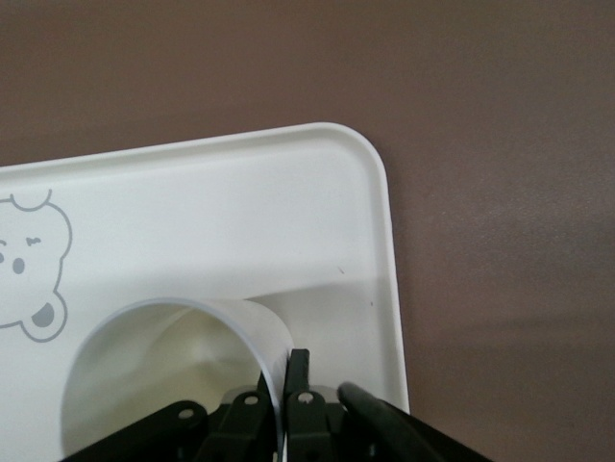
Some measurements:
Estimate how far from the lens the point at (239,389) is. roughly 20cm
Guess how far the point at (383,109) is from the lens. roughly 20cm
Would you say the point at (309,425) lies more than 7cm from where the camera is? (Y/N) Y
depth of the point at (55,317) roughly 22cm
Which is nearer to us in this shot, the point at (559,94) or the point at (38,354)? the point at (559,94)
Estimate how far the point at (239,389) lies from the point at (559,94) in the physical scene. roughly 23cm
